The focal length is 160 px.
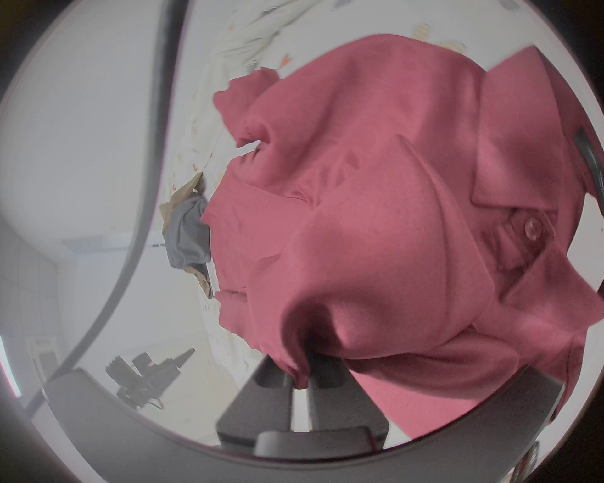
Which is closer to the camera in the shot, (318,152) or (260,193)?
(318,152)

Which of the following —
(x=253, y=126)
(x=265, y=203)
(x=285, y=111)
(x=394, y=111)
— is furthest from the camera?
(x=265, y=203)

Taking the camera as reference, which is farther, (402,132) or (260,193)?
(260,193)

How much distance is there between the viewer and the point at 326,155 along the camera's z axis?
12.5 centimetres

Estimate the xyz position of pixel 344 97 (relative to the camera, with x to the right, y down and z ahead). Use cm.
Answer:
(2.8, -9.4, 8.3)

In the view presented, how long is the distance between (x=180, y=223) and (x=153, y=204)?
134.5cm

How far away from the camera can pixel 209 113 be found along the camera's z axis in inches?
14.10

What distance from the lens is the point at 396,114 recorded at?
73 millimetres

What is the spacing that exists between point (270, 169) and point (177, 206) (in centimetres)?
52.2

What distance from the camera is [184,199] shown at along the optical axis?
1.677ft

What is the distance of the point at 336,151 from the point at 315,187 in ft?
0.126

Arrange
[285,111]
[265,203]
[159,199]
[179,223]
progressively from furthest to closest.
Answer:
[159,199], [179,223], [265,203], [285,111]

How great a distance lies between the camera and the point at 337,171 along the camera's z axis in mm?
122

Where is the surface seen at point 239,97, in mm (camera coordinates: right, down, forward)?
(-62, -144, 124)

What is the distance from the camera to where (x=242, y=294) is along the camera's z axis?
0.299 meters

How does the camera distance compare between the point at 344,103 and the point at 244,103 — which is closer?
the point at 344,103

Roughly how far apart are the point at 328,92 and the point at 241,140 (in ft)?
0.340

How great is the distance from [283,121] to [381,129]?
0.067 m

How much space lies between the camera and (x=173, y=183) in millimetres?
882

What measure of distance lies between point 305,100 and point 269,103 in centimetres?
3.0

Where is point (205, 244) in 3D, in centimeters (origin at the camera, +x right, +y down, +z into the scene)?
(-32.3, 1.1, 50.5)

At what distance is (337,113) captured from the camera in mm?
94

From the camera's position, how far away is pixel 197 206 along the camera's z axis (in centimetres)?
49.6
